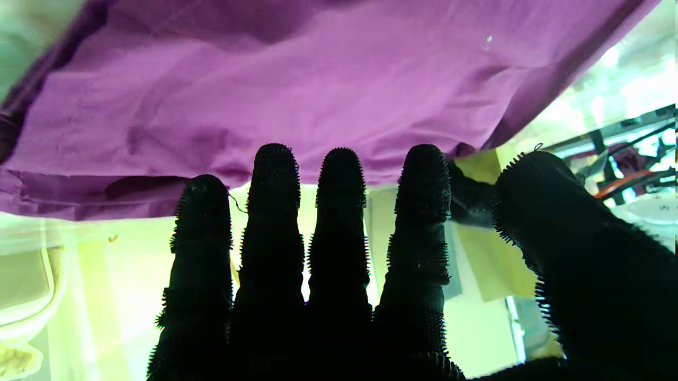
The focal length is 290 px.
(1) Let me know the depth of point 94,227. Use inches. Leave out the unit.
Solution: 16.0
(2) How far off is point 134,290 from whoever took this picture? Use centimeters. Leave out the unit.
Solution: 53.3
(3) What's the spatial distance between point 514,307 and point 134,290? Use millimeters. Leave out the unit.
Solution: 1257
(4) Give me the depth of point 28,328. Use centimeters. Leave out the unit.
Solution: 44.4
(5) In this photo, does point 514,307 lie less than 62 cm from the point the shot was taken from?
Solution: no
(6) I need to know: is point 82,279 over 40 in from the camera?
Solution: no
